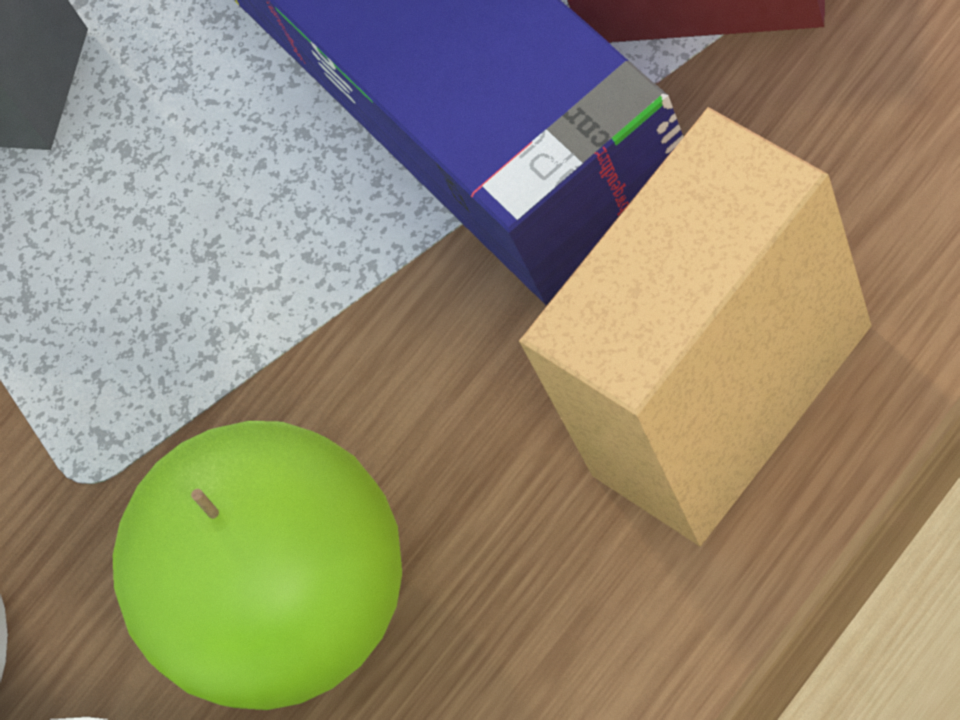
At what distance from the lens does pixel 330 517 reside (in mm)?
571

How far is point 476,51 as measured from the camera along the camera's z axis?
2.062 feet

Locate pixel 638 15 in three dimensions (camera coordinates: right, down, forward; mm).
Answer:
(38, -83, 654)

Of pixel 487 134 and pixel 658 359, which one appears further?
pixel 487 134

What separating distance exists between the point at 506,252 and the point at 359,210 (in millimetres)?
51

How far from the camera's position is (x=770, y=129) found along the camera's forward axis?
64.4cm

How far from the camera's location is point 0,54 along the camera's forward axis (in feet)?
2.180

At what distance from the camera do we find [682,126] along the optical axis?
0.651 m

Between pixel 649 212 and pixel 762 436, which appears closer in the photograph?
pixel 649 212

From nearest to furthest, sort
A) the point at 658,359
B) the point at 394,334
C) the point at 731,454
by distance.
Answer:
the point at 658,359, the point at 731,454, the point at 394,334

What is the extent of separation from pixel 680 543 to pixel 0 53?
0.208 meters

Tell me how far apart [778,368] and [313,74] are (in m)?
0.159

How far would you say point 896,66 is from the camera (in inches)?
25.30

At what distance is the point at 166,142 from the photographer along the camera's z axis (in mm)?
687

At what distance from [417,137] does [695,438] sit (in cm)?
10.5

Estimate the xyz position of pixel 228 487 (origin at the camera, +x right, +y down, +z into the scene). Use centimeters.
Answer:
(-5.3, 2.7, 57.2)

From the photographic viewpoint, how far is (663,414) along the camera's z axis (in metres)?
0.550

